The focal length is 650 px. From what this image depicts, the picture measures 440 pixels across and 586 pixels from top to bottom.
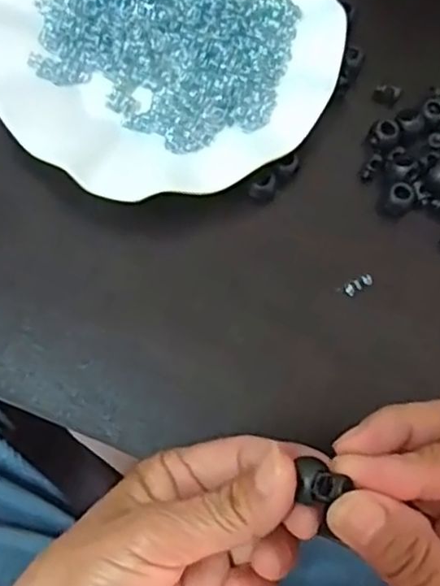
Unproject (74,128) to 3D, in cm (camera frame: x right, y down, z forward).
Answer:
(-7.4, -8.4, 32.9)

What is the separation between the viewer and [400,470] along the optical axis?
20.5cm

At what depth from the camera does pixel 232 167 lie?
32.4 centimetres

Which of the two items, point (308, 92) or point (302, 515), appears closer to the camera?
point (302, 515)

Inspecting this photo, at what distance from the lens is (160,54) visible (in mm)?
345

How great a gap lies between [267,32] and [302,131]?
61 mm

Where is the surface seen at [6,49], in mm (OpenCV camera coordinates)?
(-111, -127, 334)

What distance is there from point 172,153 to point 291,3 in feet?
0.349

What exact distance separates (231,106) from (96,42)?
3.19 inches

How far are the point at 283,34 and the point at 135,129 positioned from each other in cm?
9.3

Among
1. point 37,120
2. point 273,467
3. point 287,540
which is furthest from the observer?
point 37,120

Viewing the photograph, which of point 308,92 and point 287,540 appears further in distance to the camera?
point 308,92

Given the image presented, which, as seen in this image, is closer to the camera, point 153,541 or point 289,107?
point 153,541

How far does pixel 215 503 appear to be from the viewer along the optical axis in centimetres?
21.7

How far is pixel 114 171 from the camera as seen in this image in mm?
319

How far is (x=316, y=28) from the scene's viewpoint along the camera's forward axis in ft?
1.130

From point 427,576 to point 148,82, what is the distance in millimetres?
265

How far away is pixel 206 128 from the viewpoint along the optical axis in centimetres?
33.2

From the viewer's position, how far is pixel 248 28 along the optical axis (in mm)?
347

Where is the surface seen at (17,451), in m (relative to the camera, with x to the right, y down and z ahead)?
(-0.164, 0.128, 0.518)

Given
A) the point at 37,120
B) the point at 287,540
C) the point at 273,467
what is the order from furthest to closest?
the point at 37,120
the point at 287,540
the point at 273,467

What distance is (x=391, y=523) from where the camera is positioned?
0.201m

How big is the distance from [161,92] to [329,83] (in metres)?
0.087
